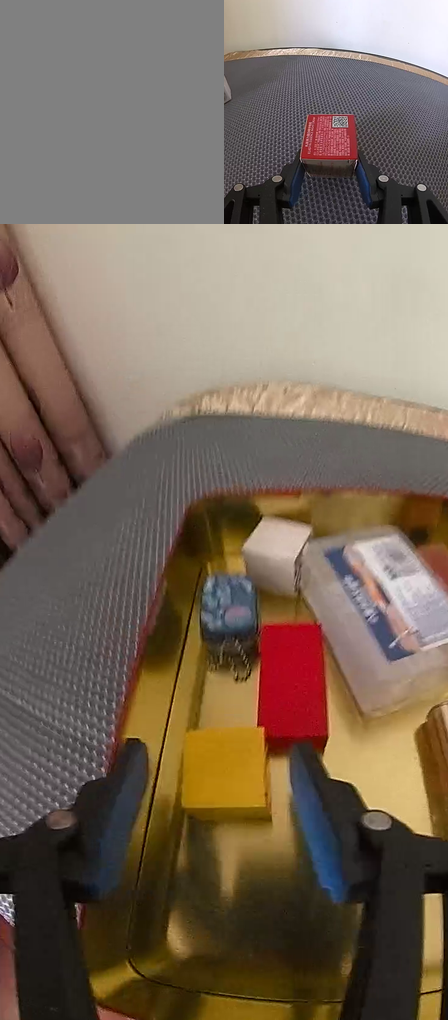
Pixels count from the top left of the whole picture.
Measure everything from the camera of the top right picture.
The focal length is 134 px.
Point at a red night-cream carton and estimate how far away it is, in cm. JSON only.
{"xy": [329, 137], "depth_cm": 10.3}
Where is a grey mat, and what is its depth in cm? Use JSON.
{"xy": [396, 112], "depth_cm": 19.4}
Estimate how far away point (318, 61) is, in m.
0.323
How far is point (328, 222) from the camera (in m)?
0.100
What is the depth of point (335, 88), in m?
0.236
